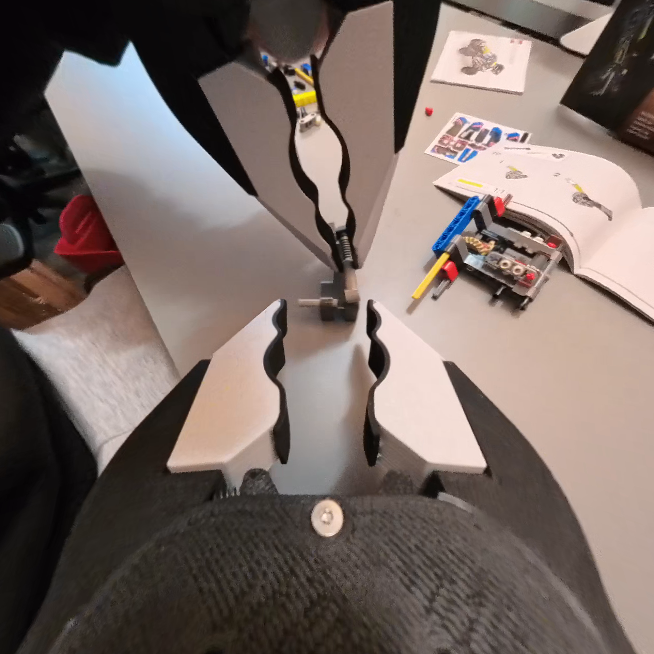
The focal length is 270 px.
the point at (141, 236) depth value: 22.3 cm
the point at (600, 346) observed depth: 17.3 cm
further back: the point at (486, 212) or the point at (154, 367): the point at (154, 367)
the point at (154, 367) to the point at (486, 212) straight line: 29.6 cm
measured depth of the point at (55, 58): 16.7 cm
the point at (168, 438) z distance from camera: 6.7 cm
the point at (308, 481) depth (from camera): 14.3 cm
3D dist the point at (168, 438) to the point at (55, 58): 25.0 cm
